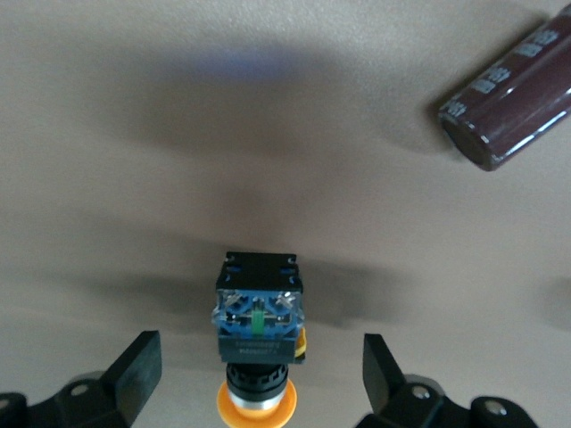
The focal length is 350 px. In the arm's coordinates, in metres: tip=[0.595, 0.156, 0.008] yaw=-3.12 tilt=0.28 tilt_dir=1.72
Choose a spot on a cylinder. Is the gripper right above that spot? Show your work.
Cylinder: pixel (508, 103)
Spot straight below the gripper: (265, 341)
Error right in the picture ≈ 0.082 m
Error up in the picture ≈ 0.107 m
Picture right, in the arm's axes = (cos(yaw), sin(yaw)) = (cos(-3.12), sin(-3.12)) = (-1.000, -0.022)
Picture up, in the arm's axes = (-sin(yaw), cos(yaw)) = (0.022, -1.000)
Move = error right × picture right + error up × picture up = 0.082 × (-1.000, -0.022) + 0.107 × (0.022, -1.000) = (-0.080, -0.109) m
Target = tip + move = (0.595, 0.156) + (-0.080, -0.109) = (0.515, 0.047) m
Length of the move = √((-0.080)² + (-0.109)²) = 0.135 m
Lined up (within 0.02 m)? 0.135 ≥ 0.02, so no
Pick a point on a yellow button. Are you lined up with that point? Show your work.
Yellow button: pixel (259, 317)
Spot straight below the gripper: (265, 341)
Error right in the picture ≈ -0.001 m
Error up in the picture ≈ 0.027 m
Picture right, in the arm's axes = (cos(yaw), sin(yaw)) = (cos(-3.12), sin(-3.12)) = (-1.000, -0.022)
Picture up, in the arm's axes = (-sin(yaw), cos(yaw)) = (0.022, -1.000)
Move = error right × picture right + error up × picture up = -0.001 × (-1.000, -0.022) + 0.027 × (0.022, -1.000) = (0.002, -0.027) m
Target = tip + move = (0.595, 0.156) + (0.002, -0.027) = (0.597, 0.129) m
Length of the move = √(0.002² + (-0.027)²) = 0.027 m
Lined up (within 0.02 m)? 0.027 ≥ 0.02, so no
